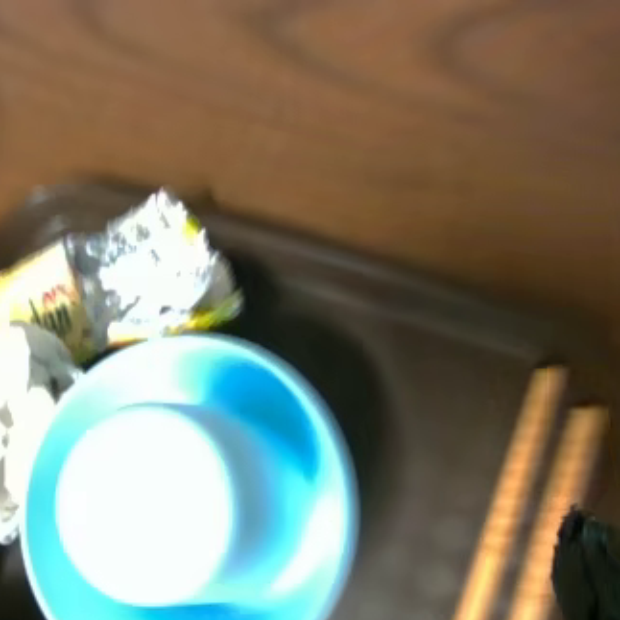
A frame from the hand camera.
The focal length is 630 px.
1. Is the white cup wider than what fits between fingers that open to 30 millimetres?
yes
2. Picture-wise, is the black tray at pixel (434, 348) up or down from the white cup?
up
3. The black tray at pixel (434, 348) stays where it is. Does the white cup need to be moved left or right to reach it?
right
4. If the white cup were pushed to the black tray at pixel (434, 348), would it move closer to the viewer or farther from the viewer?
farther
